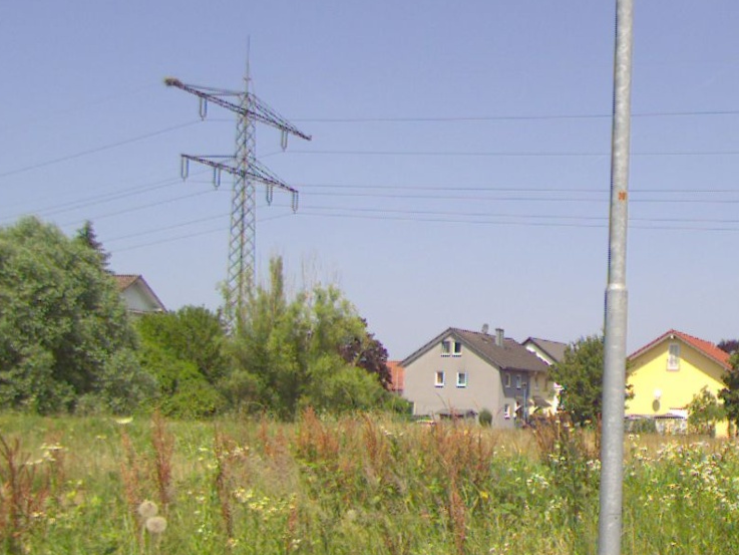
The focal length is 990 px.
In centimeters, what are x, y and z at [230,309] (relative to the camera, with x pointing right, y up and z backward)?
(-856, -208, -6502)

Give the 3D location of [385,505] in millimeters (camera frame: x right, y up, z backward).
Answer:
(106, -1485, -6671)

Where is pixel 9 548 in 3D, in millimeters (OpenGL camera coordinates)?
(-1988, -1469, -5811)

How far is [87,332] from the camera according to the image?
44.1m

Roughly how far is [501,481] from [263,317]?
55098 millimetres

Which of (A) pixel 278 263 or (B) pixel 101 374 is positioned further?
(A) pixel 278 263

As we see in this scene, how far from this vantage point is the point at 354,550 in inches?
214

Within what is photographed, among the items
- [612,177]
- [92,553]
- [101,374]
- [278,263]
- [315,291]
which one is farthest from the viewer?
[278,263]

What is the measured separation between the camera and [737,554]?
6.17m

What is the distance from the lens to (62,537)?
18.4 ft

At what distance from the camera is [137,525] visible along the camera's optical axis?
5.24m

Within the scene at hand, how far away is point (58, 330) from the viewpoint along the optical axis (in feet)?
141

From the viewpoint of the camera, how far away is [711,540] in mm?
6267

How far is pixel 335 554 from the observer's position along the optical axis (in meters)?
5.58

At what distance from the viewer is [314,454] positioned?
6634 millimetres

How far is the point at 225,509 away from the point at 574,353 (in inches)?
2648

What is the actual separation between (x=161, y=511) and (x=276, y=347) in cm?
5401

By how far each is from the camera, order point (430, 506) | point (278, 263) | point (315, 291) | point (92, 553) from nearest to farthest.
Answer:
1. point (92, 553)
2. point (430, 506)
3. point (315, 291)
4. point (278, 263)

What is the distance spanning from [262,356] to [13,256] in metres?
21.6

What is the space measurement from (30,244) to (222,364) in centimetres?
1957

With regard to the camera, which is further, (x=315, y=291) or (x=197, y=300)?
(x=197, y=300)

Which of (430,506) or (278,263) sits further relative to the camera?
(278,263)

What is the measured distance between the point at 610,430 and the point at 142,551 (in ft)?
7.87
